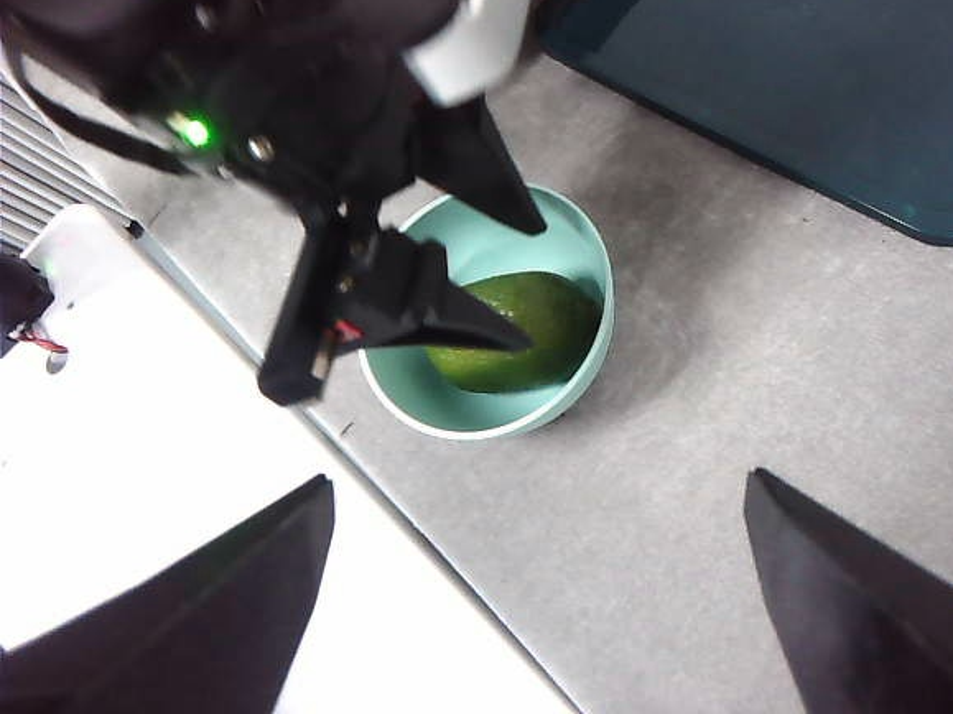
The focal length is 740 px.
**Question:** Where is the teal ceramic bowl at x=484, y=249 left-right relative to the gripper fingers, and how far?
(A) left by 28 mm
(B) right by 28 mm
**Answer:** (A) left by 28 mm

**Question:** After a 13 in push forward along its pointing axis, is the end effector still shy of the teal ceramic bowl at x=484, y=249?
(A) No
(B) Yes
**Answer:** (A) No

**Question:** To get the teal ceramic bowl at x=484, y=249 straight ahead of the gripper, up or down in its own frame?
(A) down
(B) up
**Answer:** (A) down

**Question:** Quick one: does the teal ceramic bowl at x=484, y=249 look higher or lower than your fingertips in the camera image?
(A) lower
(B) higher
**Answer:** (B) higher

